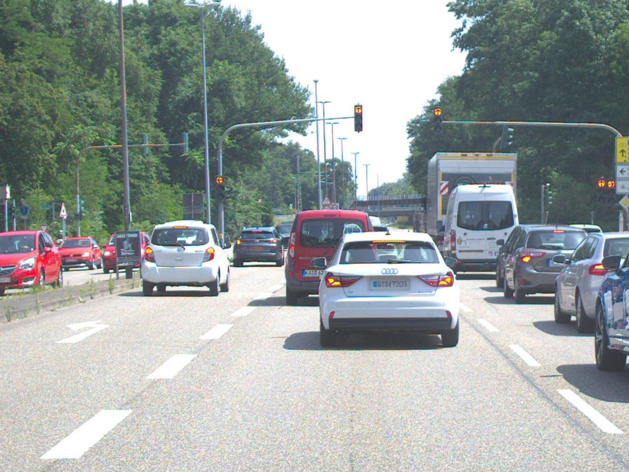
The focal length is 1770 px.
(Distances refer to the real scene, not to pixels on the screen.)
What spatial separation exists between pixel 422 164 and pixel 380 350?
36245 mm

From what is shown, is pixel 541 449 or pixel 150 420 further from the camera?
pixel 150 420

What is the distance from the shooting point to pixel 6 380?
17.4 meters

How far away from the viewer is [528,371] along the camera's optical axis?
18403 mm

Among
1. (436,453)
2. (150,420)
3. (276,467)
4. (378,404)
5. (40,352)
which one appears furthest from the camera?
(40,352)

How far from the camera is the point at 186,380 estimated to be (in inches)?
690

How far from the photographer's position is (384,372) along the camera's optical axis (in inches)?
718

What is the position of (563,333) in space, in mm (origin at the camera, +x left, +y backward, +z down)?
(-3502, -24842, 1357)

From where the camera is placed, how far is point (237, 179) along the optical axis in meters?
76.5

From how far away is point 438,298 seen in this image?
69.1ft

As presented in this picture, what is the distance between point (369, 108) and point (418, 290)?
5519 centimetres

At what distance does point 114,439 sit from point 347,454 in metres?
1.89

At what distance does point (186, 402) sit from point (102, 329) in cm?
1057

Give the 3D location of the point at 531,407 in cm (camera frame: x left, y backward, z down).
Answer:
(-183, -1485, 143)

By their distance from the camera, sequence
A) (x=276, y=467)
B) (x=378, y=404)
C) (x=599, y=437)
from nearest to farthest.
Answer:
(x=276, y=467) → (x=599, y=437) → (x=378, y=404)

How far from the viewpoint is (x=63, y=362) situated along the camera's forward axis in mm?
19435

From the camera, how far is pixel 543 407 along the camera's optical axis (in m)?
14.9

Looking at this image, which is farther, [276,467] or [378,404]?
[378,404]

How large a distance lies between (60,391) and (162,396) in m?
1.15

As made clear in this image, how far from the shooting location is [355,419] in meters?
14.0

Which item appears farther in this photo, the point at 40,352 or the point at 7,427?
the point at 40,352

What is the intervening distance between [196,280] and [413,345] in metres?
14.7

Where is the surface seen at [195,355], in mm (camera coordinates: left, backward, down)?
(1371, -20355, 1371)
